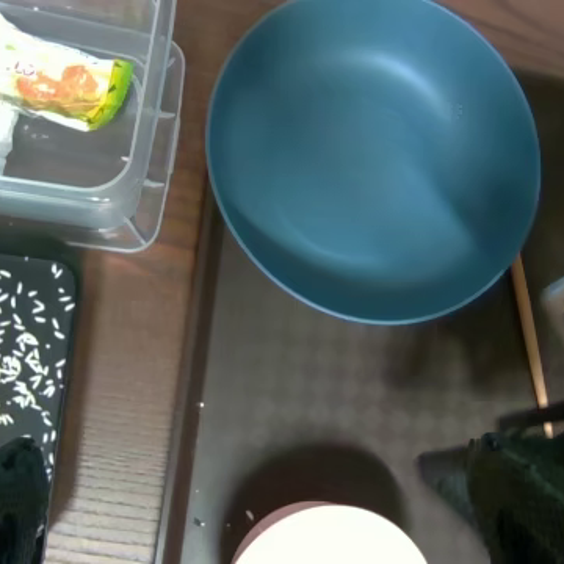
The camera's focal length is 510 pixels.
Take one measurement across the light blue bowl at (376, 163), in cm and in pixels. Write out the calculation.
True span ≈ 19.8 cm
Edge pixels: (209, 162), (539, 162)
Apparent span = 539 - 209 = 330 px
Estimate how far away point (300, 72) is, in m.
0.33
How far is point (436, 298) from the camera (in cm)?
29.7
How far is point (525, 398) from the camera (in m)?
0.34
